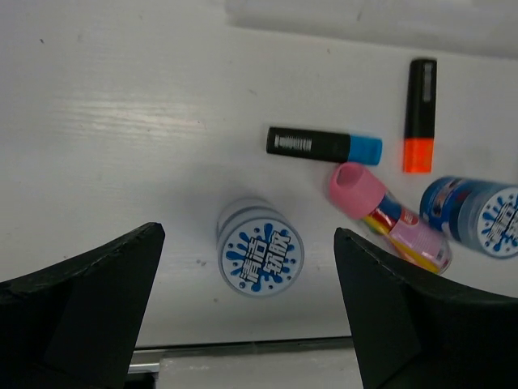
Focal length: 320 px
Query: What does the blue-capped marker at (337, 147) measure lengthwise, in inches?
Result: 4.2 in.
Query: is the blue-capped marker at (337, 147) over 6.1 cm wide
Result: No.
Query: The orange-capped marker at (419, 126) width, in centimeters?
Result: 2.5 cm.
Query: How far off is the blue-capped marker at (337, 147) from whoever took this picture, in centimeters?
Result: 28.0 cm.
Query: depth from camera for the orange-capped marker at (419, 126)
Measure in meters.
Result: 0.290 m.
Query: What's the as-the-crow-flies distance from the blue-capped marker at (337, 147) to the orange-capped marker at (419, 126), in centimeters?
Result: 8.2 cm.
